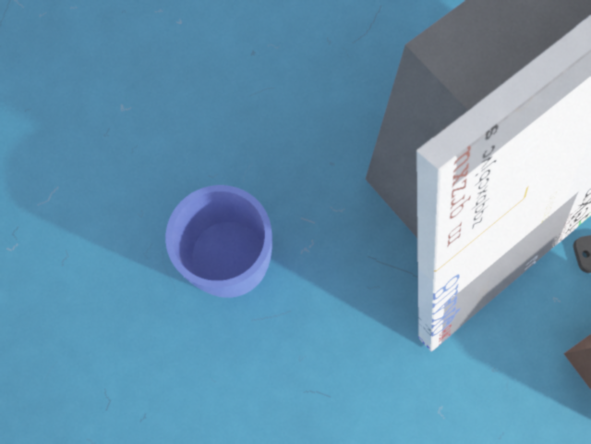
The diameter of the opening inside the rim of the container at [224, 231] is 4 centimeters.
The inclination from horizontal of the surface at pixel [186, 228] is 86 degrees.
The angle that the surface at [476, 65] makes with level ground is 0 degrees.
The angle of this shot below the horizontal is 74 degrees.
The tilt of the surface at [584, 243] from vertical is 90 degrees.
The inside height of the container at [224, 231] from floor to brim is 4 centimeters.
